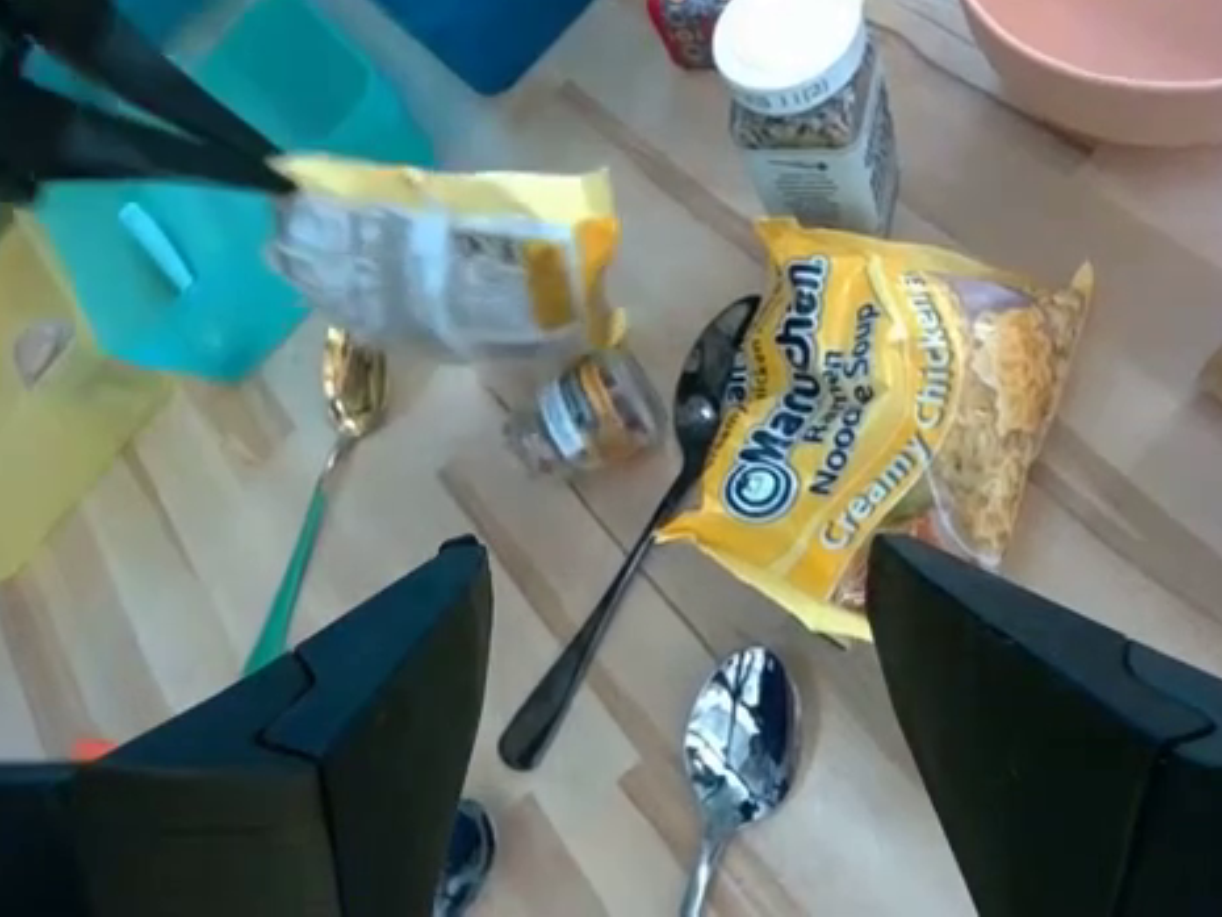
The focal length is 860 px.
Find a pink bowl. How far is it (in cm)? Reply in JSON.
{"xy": [1157, 59], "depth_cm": 30.6}
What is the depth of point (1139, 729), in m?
0.061
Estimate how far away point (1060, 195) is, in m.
0.314
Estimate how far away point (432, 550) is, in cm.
37.8
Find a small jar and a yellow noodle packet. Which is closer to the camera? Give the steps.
Small jar: pixel (589, 421), depth ≈ 32.2 cm
Yellow noodle packet: pixel (900, 369), depth ≈ 25.9 cm
Compare the depths: 25.9 < 32.2
Answer: yellow noodle packet
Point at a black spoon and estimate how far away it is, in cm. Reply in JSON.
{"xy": [708, 366], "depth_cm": 32.3}
